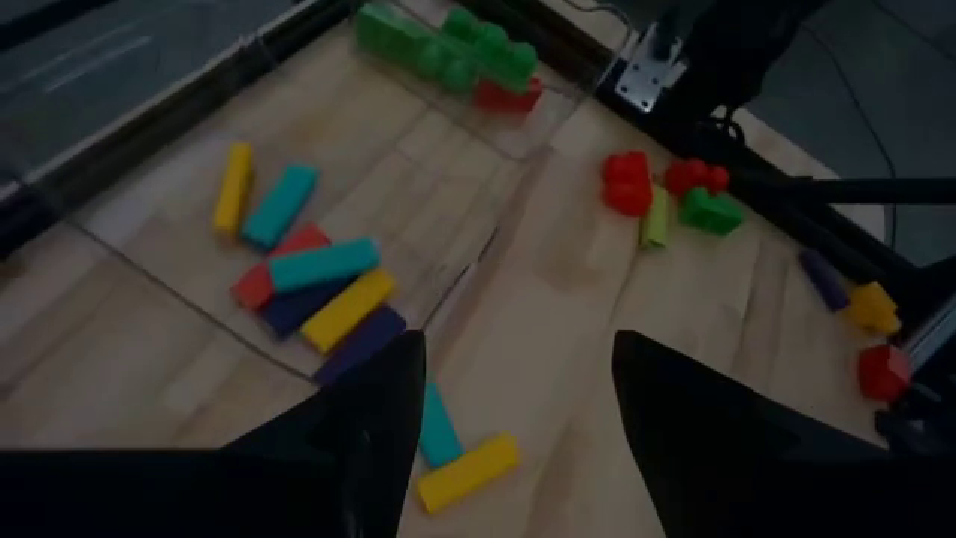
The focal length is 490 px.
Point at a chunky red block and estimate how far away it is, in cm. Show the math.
Position in the image: (882, 366)
Edge pixels: (884, 344), (884, 401)
Apparent size = 401 − 344 = 57 px
Physical size ≈ 6.2 cm
Depth = focal length × physical size ÷ apparent size = 490 × 6.2 ÷ 57 = 53.3 cm
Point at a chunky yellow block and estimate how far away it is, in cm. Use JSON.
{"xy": [236, 178], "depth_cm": 35.3}
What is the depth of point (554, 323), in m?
0.42
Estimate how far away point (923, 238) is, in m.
2.31
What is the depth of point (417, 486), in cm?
31.6
